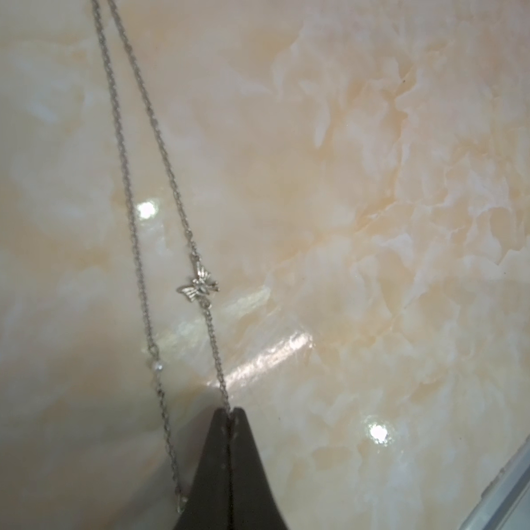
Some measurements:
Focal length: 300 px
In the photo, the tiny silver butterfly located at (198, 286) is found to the left of the gripper.
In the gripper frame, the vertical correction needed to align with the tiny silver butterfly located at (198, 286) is 3.6 centimetres up.
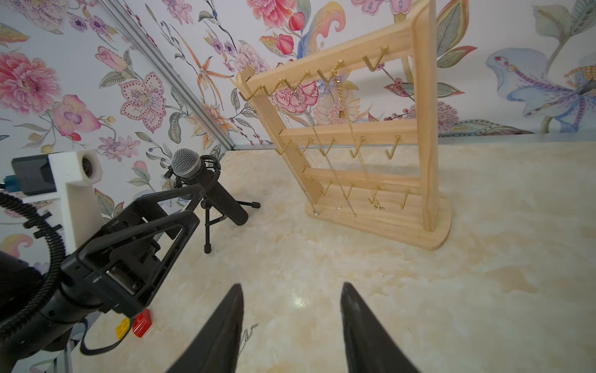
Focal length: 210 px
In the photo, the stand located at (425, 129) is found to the right of the gripper.
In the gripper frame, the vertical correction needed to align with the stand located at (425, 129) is 3.9 centimetres up.
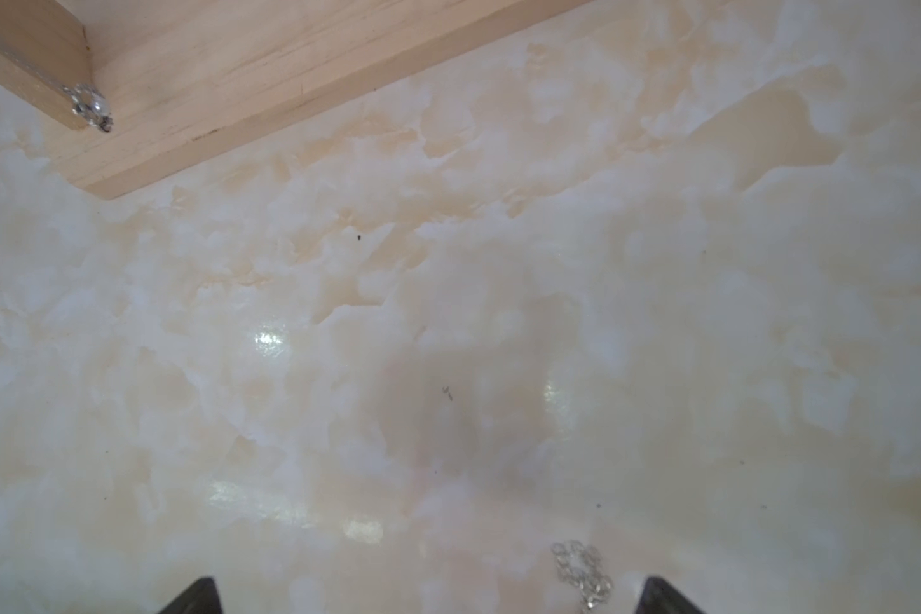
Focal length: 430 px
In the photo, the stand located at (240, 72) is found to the left of the gripper.
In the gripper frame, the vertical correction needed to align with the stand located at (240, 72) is 10.8 centimetres up.
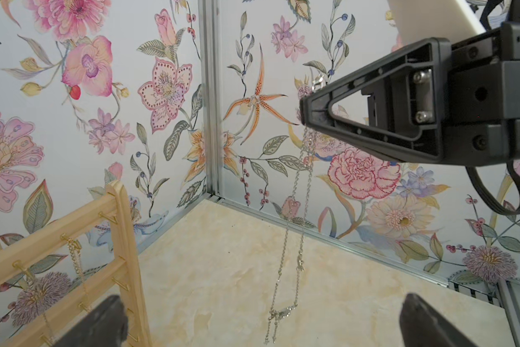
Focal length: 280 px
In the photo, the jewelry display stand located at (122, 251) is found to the left of the gripper.
